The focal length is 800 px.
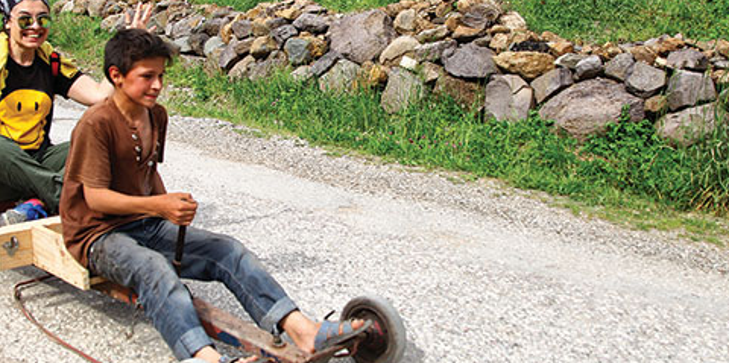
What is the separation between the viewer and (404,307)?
455cm

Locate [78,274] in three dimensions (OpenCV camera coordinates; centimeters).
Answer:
(-139, 45, 379)

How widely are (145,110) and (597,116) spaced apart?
5193mm

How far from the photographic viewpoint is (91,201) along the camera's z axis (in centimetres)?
364

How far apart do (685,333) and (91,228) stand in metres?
3.13

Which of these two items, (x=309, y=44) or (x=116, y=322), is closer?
(x=116, y=322)

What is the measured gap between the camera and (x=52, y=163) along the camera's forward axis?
4749mm

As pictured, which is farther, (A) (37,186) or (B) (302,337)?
(A) (37,186)

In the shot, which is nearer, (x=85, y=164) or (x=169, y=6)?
(x=85, y=164)

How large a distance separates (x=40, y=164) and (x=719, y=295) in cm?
417

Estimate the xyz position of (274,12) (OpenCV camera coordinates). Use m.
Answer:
(-1.28, -2.38, 11.25)

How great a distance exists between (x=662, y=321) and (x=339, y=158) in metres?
4.04

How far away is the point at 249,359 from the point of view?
3.26 meters

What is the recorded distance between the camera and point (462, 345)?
4121 mm

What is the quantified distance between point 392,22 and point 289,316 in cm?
696

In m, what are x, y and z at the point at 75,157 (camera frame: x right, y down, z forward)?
(-1.37, -0.11, 3.68)

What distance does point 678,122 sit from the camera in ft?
24.8

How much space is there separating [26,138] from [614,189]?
4815mm

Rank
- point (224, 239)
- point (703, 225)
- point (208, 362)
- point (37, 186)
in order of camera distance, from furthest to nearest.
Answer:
point (703, 225) → point (37, 186) → point (224, 239) → point (208, 362)

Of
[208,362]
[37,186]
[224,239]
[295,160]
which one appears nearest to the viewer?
[208,362]

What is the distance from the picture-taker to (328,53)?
9.99m

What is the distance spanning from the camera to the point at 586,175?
291 inches

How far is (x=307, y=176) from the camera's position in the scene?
24.2ft
